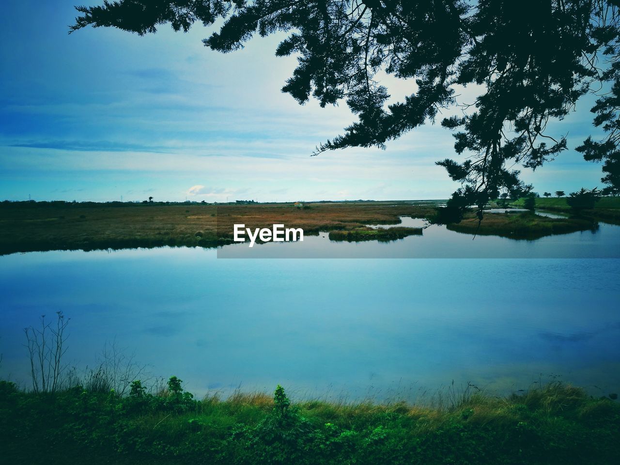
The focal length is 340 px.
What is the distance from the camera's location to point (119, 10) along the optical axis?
463 cm

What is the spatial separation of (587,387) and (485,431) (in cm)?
683

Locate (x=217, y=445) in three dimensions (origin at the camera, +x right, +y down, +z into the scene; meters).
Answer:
(-1.48, 3.40, 5.45)

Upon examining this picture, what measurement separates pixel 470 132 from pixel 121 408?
836 cm

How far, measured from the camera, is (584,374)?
11352 millimetres

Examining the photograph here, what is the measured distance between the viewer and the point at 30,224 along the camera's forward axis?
178 ft

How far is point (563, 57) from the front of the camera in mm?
5770

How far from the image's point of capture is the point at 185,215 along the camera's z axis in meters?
79.8

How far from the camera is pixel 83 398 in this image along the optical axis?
21.3 ft

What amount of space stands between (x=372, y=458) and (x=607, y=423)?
15.1 feet

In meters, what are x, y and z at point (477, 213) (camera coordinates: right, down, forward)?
(3.16, -0.36, 6.43)

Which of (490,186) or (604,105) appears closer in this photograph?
(490,186)

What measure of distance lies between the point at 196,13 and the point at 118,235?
4425 cm

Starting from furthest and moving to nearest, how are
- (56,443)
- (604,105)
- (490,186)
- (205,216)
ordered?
(205,216)
(604,105)
(490,186)
(56,443)

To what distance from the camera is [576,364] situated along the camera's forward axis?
12.4 metres

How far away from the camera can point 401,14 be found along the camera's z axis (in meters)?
5.84

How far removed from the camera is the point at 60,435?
557 centimetres

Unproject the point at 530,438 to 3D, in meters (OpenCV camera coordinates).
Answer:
(3.60, 3.37, 5.58)

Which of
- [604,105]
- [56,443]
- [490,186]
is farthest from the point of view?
[604,105]

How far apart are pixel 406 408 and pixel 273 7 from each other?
8.66 metres

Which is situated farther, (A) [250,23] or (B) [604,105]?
(B) [604,105]

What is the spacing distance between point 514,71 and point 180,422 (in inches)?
348

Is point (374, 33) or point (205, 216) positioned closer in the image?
point (374, 33)
